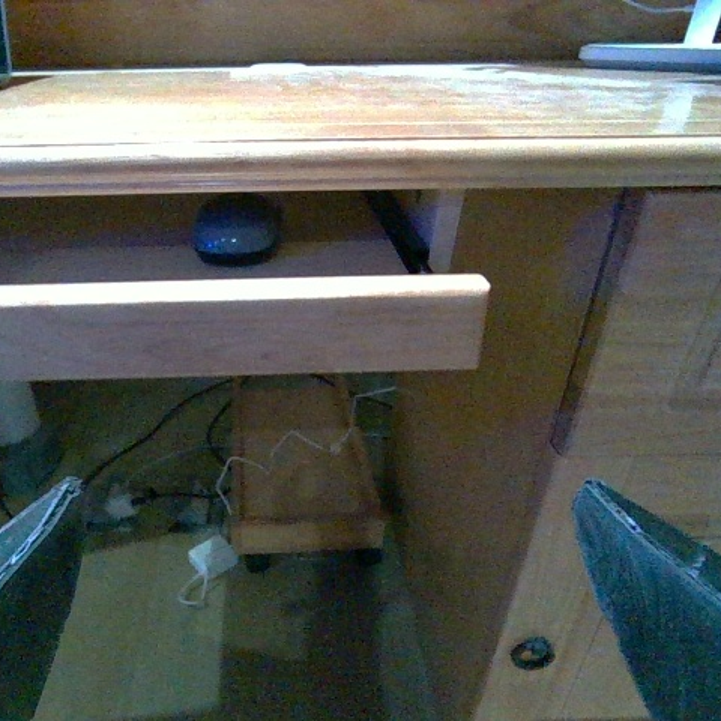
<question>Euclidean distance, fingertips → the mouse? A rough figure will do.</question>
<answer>Measured from the fingertips, the mouse is 252 mm away.</answer>
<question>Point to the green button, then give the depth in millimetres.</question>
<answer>I'd need a view that shows the green button, and this one doesn't.</answer>
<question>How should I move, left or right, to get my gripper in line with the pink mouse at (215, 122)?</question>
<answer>The camera can't see the pink mouse from here.</answer>
